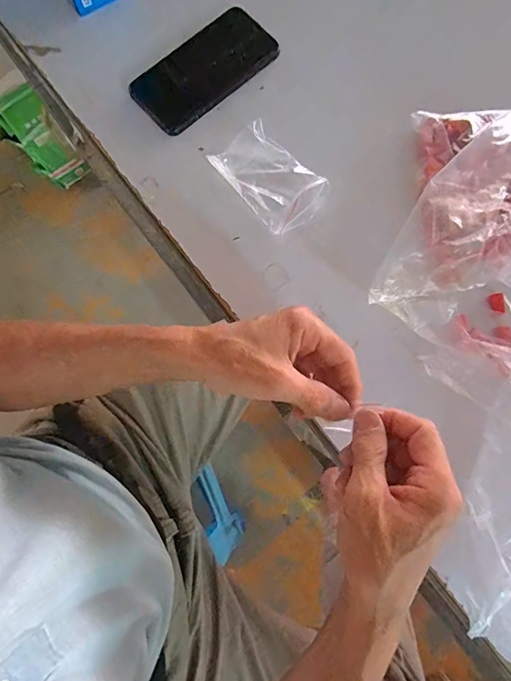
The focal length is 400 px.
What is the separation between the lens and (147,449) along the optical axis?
48.4cm

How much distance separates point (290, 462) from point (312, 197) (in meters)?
0.829

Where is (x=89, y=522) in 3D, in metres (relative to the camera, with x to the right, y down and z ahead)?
(-0.132, 0.145, 0.321)

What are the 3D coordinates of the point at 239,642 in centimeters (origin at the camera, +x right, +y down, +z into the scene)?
(-1.9, 35.4, 47.4)

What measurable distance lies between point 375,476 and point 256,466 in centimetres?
87.4

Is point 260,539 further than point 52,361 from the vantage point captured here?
Yes

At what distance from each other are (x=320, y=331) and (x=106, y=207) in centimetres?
119.5

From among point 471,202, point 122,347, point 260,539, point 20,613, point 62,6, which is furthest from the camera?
point 260,539

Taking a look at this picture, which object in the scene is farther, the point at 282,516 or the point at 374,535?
the point at 282,516

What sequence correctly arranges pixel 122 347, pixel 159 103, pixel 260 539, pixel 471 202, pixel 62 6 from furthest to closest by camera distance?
pixel 260 539 > pixel 62 6 > pixel 159 103 > pixel 471 202 > pixel 122 347

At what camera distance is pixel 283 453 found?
3.576ft

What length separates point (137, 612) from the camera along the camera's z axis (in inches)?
13.12

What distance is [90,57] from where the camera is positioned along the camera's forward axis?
17.44 inches

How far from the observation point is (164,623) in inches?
15.02

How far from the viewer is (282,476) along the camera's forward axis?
109.2 cm

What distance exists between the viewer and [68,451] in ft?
1.297

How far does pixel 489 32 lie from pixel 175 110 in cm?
61.7

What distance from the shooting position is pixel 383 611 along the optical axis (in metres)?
0.243

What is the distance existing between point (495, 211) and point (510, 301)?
0.088 m

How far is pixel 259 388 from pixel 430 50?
2.435 ft

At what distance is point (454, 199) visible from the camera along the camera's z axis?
38.7 centimetres

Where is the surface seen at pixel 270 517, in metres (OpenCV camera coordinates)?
(0.040, 0.476, 1.085)

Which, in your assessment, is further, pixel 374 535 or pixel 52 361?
pixel 52 361
